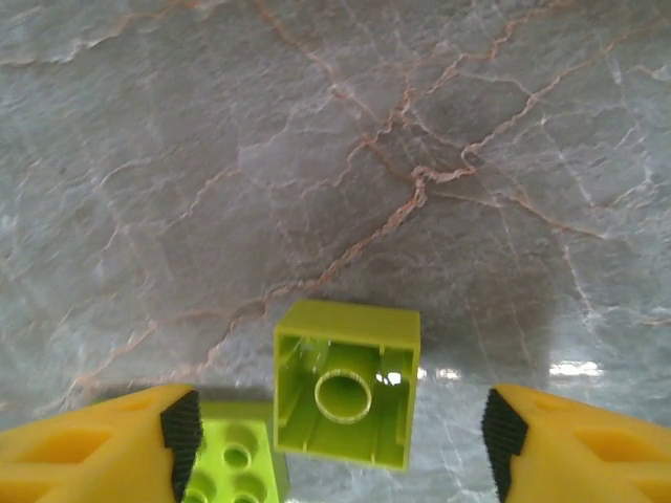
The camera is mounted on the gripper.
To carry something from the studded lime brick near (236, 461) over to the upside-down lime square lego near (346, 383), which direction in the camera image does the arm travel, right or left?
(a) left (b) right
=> b
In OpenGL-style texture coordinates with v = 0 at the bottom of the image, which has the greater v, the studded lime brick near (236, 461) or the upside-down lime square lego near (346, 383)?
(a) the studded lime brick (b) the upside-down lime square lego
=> b
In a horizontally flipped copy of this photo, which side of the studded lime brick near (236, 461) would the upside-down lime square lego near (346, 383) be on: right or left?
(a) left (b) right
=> a
